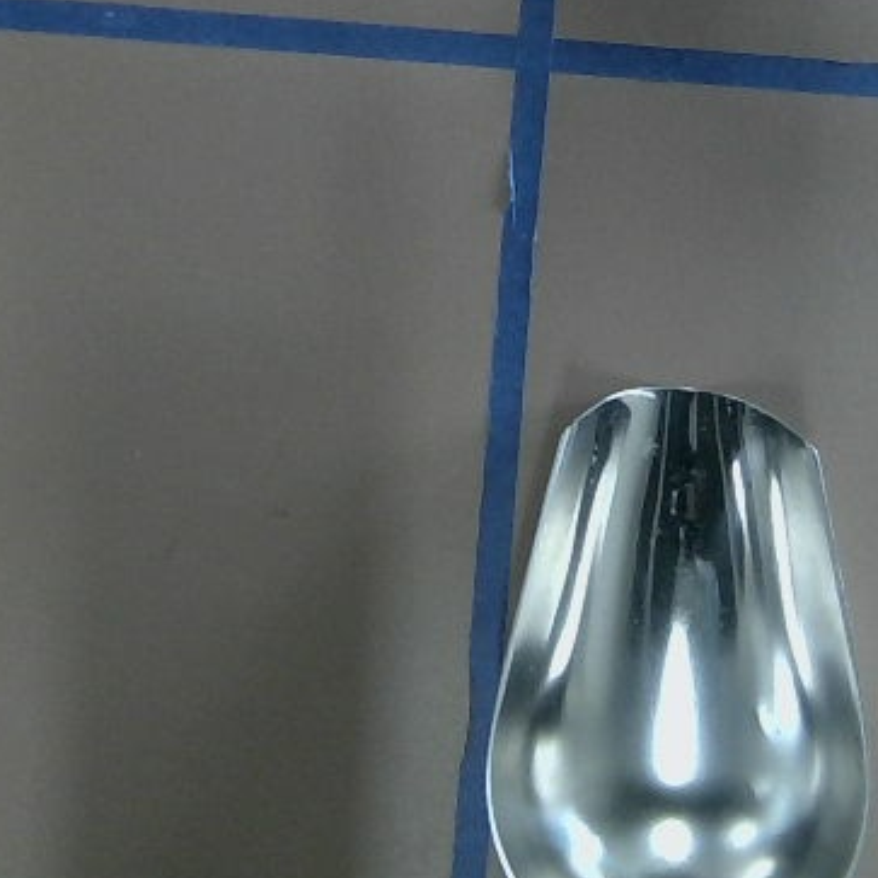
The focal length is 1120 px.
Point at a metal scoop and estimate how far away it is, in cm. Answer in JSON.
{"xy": [676, 736], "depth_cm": 30.3}
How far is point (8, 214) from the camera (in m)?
0.325
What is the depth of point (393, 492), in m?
0.325
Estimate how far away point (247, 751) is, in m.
0.323
